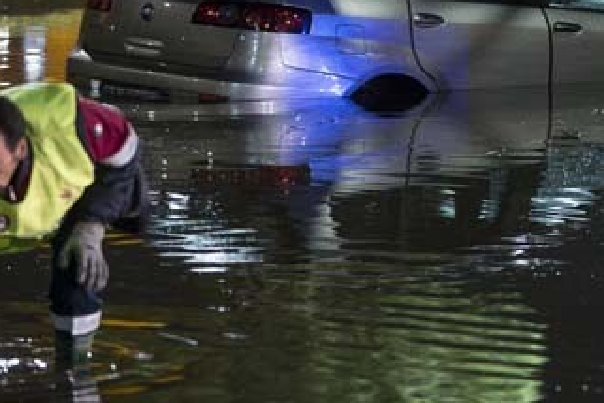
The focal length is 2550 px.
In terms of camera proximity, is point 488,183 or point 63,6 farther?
point 63,6

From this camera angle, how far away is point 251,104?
13553mm

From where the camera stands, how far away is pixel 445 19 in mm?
14020

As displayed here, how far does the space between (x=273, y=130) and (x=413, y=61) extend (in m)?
1.09

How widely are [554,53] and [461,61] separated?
0.64 meters

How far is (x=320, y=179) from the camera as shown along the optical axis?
39.4 ft

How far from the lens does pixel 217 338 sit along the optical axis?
860 centimetres

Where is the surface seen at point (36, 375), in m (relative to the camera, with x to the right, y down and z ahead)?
(-0.83, 0.54, 8.00)

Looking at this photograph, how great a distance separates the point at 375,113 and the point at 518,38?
98cm

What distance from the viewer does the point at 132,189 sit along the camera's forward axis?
7545 mm

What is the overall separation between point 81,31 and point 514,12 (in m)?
2.43

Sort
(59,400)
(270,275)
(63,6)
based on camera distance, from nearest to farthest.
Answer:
(59,400)
(270,275)
(63,6)

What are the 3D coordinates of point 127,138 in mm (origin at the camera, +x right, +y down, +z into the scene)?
(-510, -184, 7437)

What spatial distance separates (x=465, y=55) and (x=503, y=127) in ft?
2.44

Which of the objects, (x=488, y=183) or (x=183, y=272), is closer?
(x=183, y=272)

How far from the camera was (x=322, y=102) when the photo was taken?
13.9 metres

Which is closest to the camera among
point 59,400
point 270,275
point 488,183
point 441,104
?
point 59,400

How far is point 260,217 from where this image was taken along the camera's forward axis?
10992 mm

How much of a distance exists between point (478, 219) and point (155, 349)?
294 cm

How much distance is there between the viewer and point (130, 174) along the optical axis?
748 cm

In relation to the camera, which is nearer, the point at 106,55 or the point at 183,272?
the point at 183,272

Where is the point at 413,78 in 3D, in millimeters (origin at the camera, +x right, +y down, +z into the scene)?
(618, -686, 14169)

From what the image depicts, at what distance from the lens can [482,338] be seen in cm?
865
